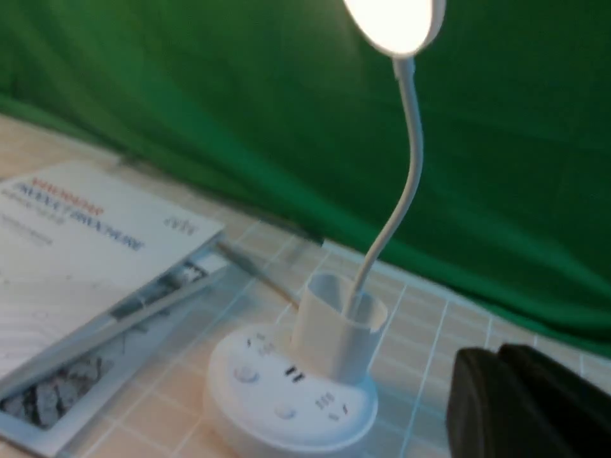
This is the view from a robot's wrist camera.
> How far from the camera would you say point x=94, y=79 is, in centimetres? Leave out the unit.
73.4
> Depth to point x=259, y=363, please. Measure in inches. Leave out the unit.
17.8
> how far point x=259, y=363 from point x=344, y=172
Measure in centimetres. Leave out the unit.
29.0
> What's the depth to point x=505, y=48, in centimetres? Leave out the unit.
56.4
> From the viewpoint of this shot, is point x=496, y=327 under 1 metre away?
Yes
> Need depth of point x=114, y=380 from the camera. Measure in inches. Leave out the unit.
17.4
